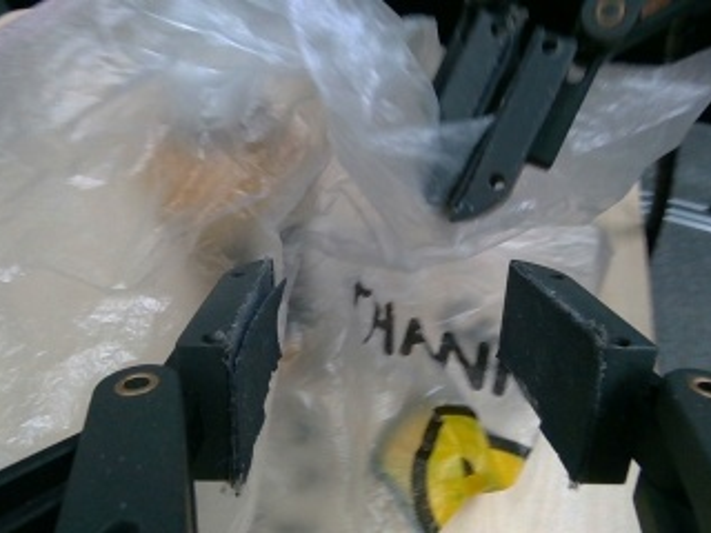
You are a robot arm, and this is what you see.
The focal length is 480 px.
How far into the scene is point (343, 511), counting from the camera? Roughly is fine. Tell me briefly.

About 206 mm from the camera.

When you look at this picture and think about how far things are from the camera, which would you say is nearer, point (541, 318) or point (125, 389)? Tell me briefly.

Going with point (125, 389).

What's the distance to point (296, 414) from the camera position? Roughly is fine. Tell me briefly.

Close to 224 mm.

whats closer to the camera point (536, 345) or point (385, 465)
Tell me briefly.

point (536, 345)

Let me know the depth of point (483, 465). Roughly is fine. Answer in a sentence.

I'd estimate 192 mm.

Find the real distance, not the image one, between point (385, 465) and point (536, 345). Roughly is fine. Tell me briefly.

approx 143 mm

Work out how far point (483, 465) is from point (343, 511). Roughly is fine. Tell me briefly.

Estimated: 64 mm.

